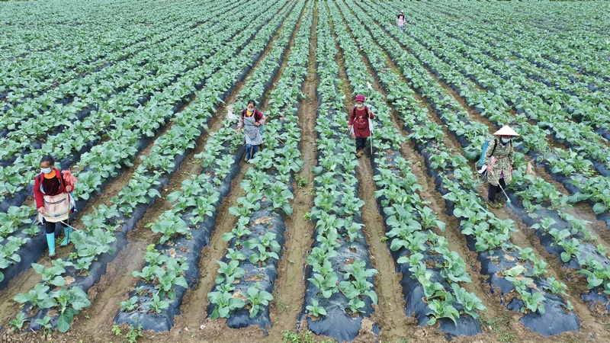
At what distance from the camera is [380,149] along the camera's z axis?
8547 mm

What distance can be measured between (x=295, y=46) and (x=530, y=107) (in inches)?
552

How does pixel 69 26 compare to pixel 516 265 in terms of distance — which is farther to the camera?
pixel 69 26

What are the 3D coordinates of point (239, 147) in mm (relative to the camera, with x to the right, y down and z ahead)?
(-1628, -600, 8883)

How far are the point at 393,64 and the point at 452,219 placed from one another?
13683 mm

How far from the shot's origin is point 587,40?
67.6 ft

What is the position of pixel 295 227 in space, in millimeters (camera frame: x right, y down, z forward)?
(-170, 1000, 6344)

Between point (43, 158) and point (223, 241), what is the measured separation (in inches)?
109

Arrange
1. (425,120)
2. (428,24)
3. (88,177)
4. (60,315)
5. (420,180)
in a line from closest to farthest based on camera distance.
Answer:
(60,315) → (88,177) → (420,180) → (425,120) → (428,24)

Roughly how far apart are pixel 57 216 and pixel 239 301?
297cm

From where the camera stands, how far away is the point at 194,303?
473cm

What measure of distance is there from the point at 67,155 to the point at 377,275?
719 centimetres

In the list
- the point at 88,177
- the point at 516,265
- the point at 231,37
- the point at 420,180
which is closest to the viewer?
the point at 516,265

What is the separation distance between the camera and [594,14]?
30.0 m

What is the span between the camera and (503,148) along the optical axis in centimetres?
640

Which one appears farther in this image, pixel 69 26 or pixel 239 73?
pixel 69 26

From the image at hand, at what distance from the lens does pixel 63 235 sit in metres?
5.83

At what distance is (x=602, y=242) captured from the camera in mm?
5859

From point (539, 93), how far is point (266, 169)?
35.1 ft

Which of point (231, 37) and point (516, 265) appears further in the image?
point (231, 37)

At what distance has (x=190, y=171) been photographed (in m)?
8.20

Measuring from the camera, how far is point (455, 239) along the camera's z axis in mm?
6043

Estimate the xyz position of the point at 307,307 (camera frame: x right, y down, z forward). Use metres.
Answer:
(0.03, 1.63, 4.25)
